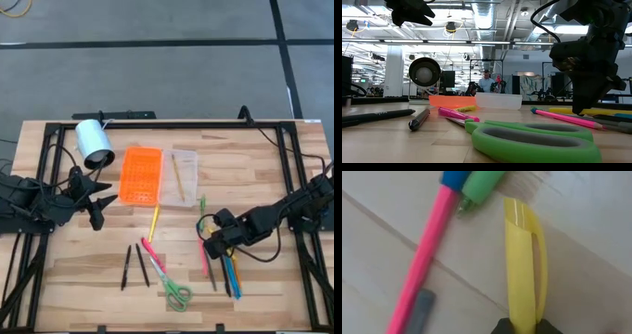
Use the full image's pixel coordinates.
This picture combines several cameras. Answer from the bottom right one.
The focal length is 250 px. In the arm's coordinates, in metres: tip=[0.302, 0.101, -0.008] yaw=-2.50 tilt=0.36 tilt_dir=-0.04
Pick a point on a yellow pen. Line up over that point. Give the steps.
Yellow pen: at (521, 263)
Spot straight below the gripper: (524, 324)
Error right in the picture ≈ -0.001 m
Error up in the picture ≈ 0.029 m
Picture right, in the arm's axes = (cos(yaw), sin(yaw)) = (cos(-2.50), sin(-2.50)) = (-0.801, -0.598)
Picture up, in the arm's axes = (-sin(yaw), cos(yaw)) = (0.598, -0.801)
Move = error right × picture right + error up × picture up = -0.001 × (-0.801, -0.598) + 0.029 × (0.598, -0.801) = (0.018, -0.023) m
Goal = tip + move = (0.302, 0.101) + (0.018, -0.023) = (0.320, 0.078) m
Length of the move = √(0.018² + (-0.023)²) = 0.029 m
Lined up already (within 0.02 m)? 0.029 ≥ 0.02, so no
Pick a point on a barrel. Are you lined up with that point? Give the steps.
Barrel: at (521, 313)
Spot straight below the gripper: (524, 324)
Error right in the picture ≈ 0.000 m
Error up in the picture ≈ 0.009 m
Picture right, in the arm's axes = (cos(yaw), sin(yaw)) = (cos(-2.50), sin(-2.50)) = (-0.801, -0.598)
Picture up, in the arm's axes = (-sin(yaw), cos(yaw)) = (0.598, -0.801)
Move = error right × picture right + error up × picture up = 0.000 × (-0.801, -0.598) + 0.009 × (0.598, -0.801) = (0.005, -0.007) m
Goal = tip + move = (0.302, 0.101) + (0.005, -0.007) = (0.307, 0.094) m
Length of the move = √(0.005² + (-0.007)²) = 0.009 m
Lined up (within 0.02 m)? 0.009 < 0.02, so yes
